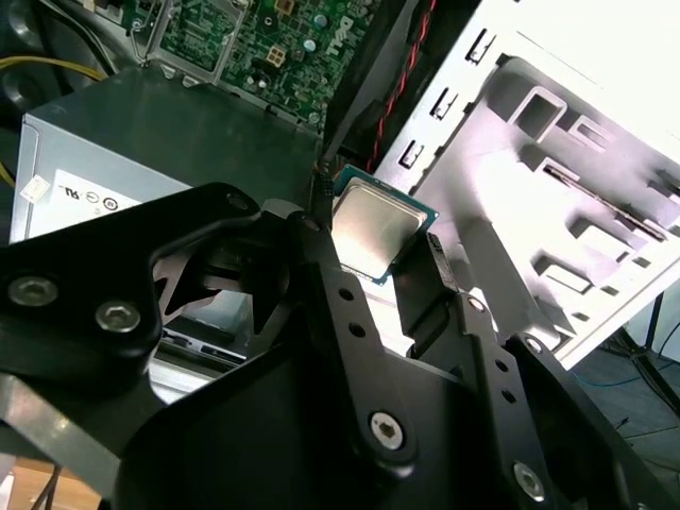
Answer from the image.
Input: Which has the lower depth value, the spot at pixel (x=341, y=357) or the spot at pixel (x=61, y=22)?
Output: spot at pixel (x=341, y=357)
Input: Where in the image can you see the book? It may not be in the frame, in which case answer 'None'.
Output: None
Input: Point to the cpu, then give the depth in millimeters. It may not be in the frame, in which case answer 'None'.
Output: (x=377, y=225), 148 mm
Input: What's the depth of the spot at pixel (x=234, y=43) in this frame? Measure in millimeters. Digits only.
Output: 282
